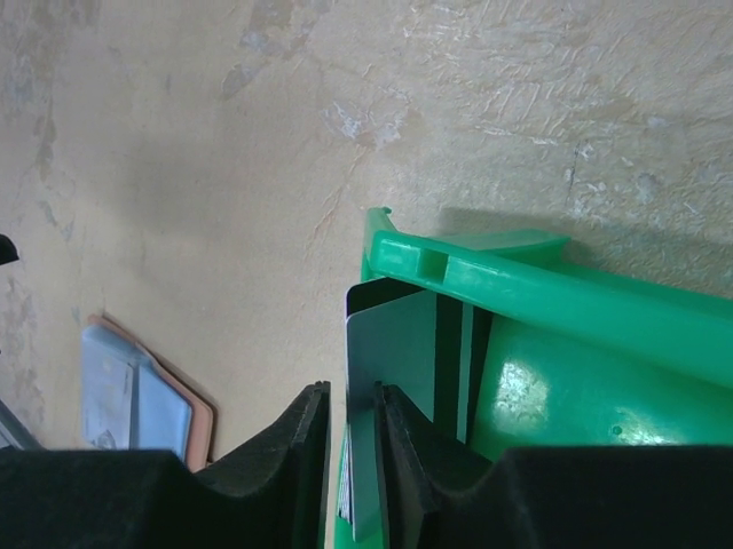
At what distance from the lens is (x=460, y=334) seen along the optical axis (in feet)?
0.55

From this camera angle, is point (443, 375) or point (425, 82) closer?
point (443, 375)

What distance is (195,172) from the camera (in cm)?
29.1

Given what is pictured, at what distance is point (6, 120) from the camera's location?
46.5cm

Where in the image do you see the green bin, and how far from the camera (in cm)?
(609, 332), 9.1 cm

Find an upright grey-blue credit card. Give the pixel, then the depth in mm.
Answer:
[391,343], 147 mm

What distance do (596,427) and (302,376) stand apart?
142 mm

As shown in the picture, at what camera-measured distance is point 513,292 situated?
0.10m

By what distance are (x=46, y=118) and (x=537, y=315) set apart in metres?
0.45

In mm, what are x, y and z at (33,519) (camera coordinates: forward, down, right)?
(30, 16, -21)

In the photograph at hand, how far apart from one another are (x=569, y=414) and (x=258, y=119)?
7.72 inches

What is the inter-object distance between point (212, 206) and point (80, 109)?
17.4 cm

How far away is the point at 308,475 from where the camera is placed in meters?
0.07

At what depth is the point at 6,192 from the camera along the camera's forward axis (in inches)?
19.14

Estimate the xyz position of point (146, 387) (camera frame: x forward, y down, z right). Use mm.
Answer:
(333, 77, -150)

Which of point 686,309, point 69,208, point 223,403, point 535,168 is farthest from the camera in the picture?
point 69,208

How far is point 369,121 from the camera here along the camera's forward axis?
0.693 feet

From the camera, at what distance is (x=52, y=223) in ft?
1.40

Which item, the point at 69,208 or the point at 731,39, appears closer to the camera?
the point at 731,39
